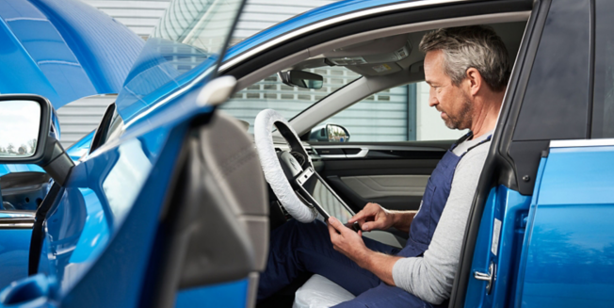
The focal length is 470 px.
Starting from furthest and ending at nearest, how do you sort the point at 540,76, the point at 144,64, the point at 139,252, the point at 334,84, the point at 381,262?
the point at 334,84
the point at 381,262
the point at 540,76
the point at 144,64
the point at 139,252

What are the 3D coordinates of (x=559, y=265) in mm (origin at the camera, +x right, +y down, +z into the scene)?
(523, 231, 1000)

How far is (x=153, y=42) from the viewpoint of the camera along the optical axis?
0.87 m

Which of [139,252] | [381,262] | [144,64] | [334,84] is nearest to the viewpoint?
[139,252]

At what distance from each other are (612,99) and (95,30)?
6.12ft

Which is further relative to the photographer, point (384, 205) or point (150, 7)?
point (150, 7)

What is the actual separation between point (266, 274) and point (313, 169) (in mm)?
453

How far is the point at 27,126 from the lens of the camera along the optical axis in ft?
3.45

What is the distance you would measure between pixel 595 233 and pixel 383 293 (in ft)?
1.75

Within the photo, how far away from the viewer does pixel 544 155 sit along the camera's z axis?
3.41 feet

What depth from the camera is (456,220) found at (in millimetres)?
1201

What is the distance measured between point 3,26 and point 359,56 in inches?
52.9

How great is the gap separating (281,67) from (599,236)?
2.76 ft

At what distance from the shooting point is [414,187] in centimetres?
270

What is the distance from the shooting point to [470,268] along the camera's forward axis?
1.12 metres

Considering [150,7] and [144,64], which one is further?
[150,7]

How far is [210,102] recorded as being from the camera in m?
0.41

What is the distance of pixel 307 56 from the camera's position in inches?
51.2

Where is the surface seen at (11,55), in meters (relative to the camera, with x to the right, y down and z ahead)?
(-1.05, -0.35, 1.64)

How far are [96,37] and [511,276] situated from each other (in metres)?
1.80

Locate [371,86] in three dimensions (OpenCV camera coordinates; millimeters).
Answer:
(333, -352, 2469)

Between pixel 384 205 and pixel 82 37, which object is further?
pixel 384 205

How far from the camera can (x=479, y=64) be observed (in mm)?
1430
